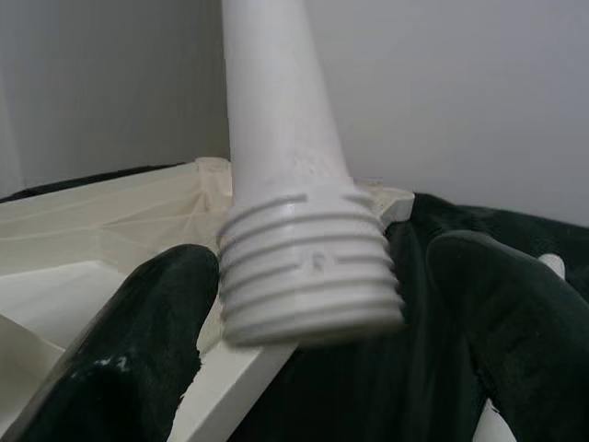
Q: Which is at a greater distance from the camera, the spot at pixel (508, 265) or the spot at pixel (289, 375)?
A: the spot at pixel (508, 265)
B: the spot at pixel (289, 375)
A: B: the spot at pixel (289, 375)
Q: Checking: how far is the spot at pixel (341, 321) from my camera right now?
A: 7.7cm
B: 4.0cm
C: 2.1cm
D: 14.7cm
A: A: 7.7cm
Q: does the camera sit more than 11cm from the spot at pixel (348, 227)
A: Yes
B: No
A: B: No
